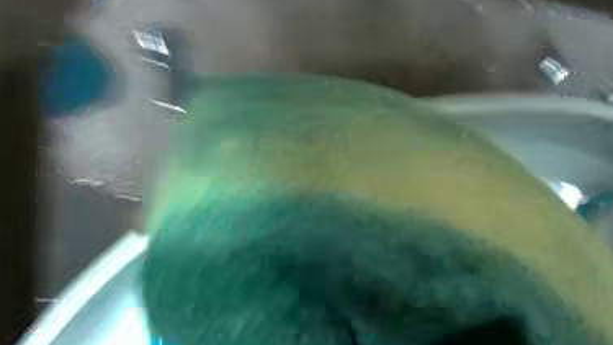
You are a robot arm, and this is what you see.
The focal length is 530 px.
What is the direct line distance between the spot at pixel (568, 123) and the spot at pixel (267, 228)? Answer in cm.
6.7 cm
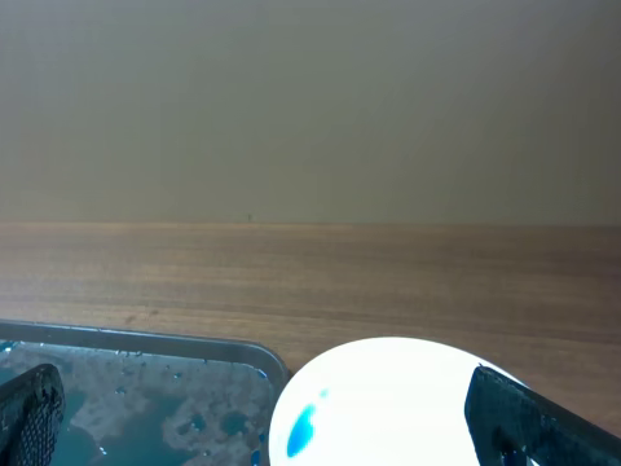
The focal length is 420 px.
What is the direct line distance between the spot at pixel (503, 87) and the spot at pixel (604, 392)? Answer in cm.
36.3 cm
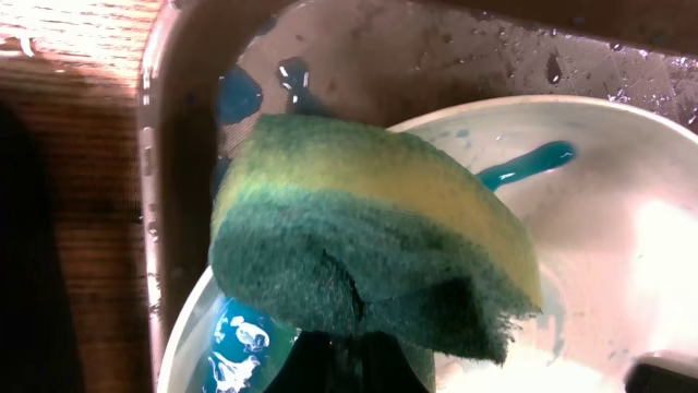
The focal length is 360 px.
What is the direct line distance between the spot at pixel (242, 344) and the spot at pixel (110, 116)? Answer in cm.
7.0 cm
